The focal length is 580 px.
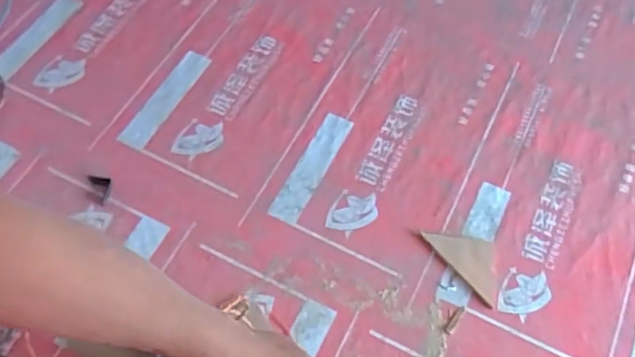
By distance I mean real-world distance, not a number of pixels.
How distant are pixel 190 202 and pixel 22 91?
70.2 centimetres

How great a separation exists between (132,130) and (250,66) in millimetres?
426

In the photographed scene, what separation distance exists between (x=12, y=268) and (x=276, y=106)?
4.830ft

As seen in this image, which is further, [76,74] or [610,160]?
[76,74]

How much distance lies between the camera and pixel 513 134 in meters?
1.719

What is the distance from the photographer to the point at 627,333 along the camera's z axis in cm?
143.3

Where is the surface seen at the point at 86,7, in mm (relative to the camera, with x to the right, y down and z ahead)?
(-804, -595, 2039)

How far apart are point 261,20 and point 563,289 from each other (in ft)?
4.121

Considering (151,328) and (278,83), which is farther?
(278,83)

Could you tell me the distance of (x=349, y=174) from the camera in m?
1.679

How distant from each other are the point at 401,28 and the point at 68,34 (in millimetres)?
1122

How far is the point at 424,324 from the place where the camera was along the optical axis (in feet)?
4.819

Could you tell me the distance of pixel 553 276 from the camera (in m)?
1.517

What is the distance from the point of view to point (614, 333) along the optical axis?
1.432 meters

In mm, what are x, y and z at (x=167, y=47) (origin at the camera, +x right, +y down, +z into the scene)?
(-504, -440, 1964)

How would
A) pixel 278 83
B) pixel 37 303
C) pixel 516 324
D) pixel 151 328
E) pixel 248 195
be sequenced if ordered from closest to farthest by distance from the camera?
pixel 37 303, pixel 151 328, pixel 516 324, pixel 248 195, pixel 278 83

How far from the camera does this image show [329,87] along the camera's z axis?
1814 millimetres

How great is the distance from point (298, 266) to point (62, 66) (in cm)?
100.8

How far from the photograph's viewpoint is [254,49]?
1910mm

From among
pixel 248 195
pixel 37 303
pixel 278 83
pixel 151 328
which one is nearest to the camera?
pixel 37 303

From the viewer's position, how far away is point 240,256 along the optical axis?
1.568 meters

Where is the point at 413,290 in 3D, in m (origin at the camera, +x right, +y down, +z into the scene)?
(0.251, 0.292, 1.516)

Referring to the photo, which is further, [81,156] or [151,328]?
[81,156]
